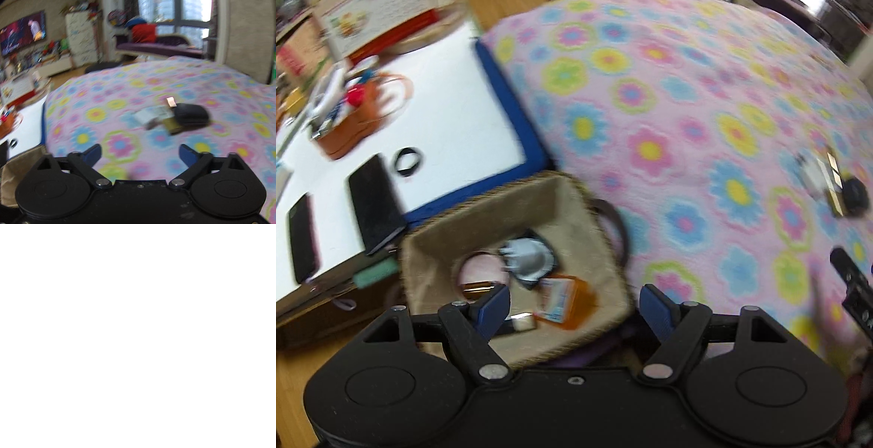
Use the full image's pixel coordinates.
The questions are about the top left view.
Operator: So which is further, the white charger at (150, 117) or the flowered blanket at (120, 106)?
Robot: The flowered blanket
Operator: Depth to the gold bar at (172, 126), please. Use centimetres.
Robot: 23.7 centimetres
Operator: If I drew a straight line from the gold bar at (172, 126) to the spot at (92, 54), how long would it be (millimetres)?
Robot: 2770 millimetres
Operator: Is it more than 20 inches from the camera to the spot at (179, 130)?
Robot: No
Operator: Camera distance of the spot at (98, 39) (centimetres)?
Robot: 222.0 centimetres
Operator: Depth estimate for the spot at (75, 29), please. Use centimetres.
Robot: 194.0 centimetres
